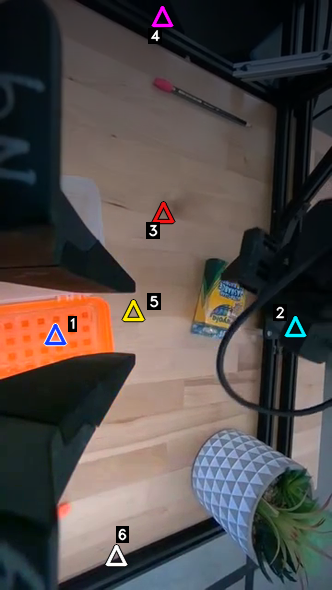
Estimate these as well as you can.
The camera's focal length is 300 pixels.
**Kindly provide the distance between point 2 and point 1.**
~26.3 centimeters

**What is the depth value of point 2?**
~30.0 centimeters

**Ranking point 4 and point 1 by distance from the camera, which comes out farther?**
Point 4

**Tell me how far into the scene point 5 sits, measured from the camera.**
~40.3 centimeters

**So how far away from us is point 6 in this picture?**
~40.3 centimeters

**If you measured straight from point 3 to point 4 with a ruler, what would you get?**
~26.5 centimeters

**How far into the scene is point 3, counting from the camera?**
~42.0 centimeters

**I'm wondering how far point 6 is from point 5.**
~33.5 centimeters

